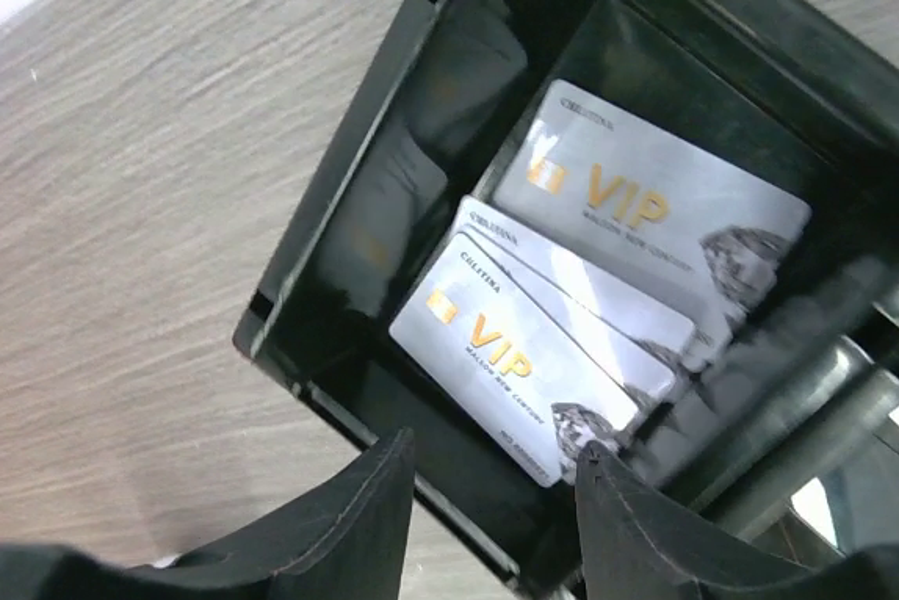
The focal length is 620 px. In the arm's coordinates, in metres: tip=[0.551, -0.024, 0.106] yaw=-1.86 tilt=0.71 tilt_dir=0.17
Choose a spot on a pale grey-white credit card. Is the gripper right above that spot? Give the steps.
Pale grey-white credit card: at (512, 368)
Going straight down, the gripper lands at: (563, 385)
Offset right in the image ~ -0.018 m
Offset up in the image ~ 0.003 m
Image right, in the arm's axes = (cos(yaw), sin(yaw)) = (cos(-1.86), sin(-1.86)) = (-0.285, -0.958)
Image up, in the arm's axes = (-sin(yaw), cos(yaw)) = (0.958, -0.285)
Move = offset right * image right + offset up * image up = -0.018 * (-0.285, -0.958) + 0.003 * (0.958, -0.285) = (0.008, 0.016) m
Target = tip + move = (0.551, -0.024) + (0.008, 0.016) = (0.559, -0.008) m
Length of the move = sqrt(0.008**2 + 0.016**2) = 0.018 m
Lined up (within 0.02 m)? 0.018 < 0.02, so yes
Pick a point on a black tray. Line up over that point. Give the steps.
Black tray: at (885, 296)
Going straight down, the gripper lands at: (563, 385)
Offset right in the image ~ 0.079 m
Offset up in the image ~ 0.041 m
Image right, in the arm's axes = (cos(yaw), sin(yaw)) = (cos(-1.86), sin(-1.86)) = (-0.285, -0.958)
Image up, in the arm's axes = (-sin(yaw), cos(yaw)) = (0.958, -0.285)
Move = offset right * image right + offset up * image up = 0.079 * (-0.285, -0.958) + 0.041 * (0.958, -0.285) = (0.017, -0.087) m
Target = tip + move = (0.551, -0.024) + (0.017, -0.087) = (0.568, -0.111) m
Length of the move = sqrt(0.017**2 + (-0.087)**2) = 0.089 m
Already lined up (within 0.02 m)? 0.089 >= 0.02, so no
